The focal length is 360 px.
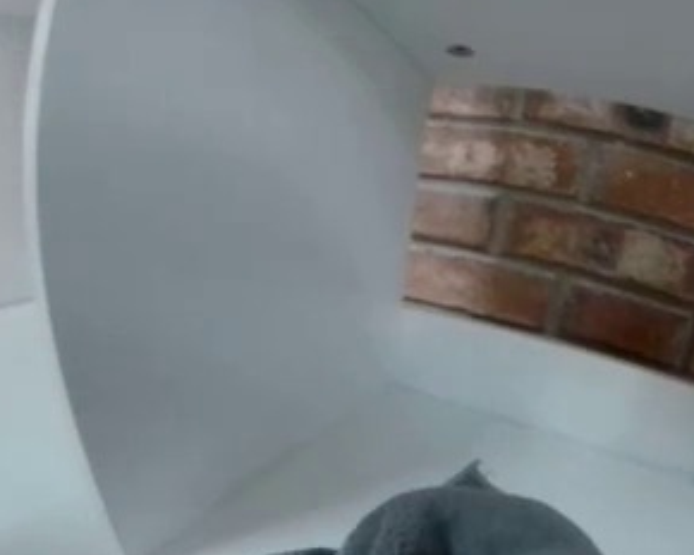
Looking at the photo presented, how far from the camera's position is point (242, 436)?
0.493 ft

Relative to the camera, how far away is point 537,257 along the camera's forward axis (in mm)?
300

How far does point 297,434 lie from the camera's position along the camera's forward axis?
0.187 metres

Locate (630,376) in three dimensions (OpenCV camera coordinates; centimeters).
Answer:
(18.9, 5.5, 19.1)

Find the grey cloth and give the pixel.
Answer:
(472, 544)

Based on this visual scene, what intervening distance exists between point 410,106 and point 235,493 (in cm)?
24.5

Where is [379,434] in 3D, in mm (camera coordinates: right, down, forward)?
(19, 97, 210)

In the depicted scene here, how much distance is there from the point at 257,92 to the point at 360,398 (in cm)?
19.1

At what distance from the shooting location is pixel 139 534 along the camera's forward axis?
10.4cm

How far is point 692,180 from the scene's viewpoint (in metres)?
0.229

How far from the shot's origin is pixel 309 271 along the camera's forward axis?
0.586 feet

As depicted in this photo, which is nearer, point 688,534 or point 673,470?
point 688,534

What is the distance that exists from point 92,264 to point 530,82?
24.7 centimetres

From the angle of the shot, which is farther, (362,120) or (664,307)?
(664,307)

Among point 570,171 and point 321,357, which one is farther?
point 570,171

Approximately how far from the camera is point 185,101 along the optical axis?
0.369ft

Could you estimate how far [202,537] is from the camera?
122 mm

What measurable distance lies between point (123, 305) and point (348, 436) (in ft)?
0.496
